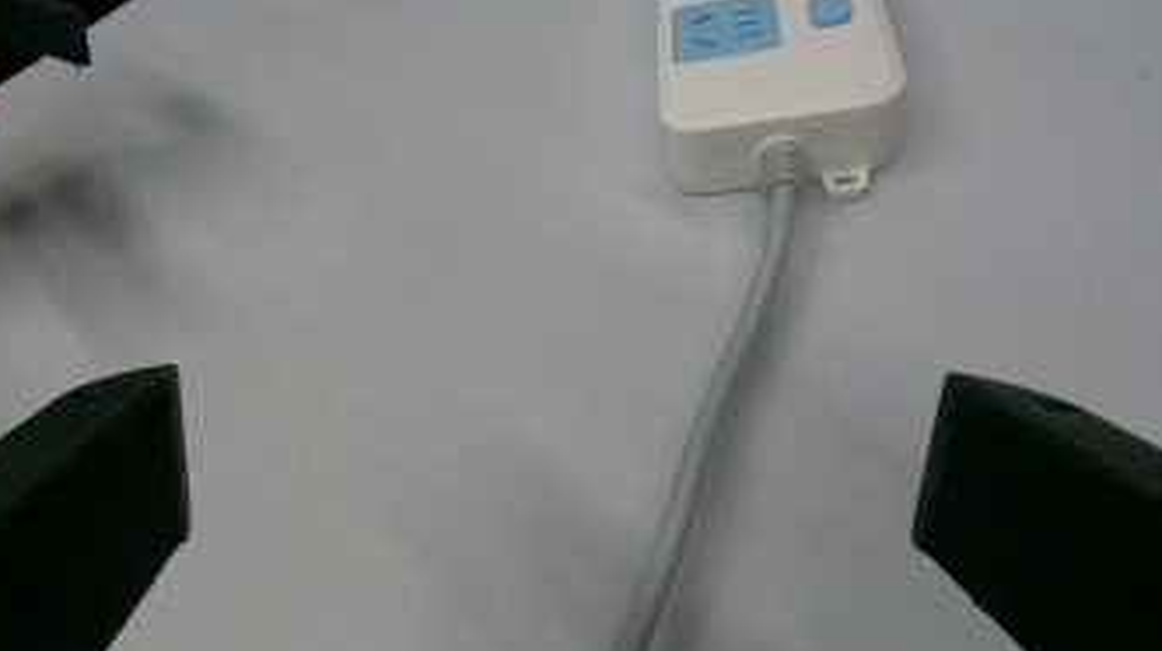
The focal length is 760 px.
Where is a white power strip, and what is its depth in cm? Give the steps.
Position in the image: (778, 57)
Endpoints: (659, 56), (897, 56)
Size in the image = 897 - 659 = 238 px
Real size: about 7.1 cm
Depth = focal length * real size / size in the image = 760 * 7.1 / 238 = 22.7 cm
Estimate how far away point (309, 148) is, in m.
0.344
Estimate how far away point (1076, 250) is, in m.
0.197
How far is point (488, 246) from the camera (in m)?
0.269
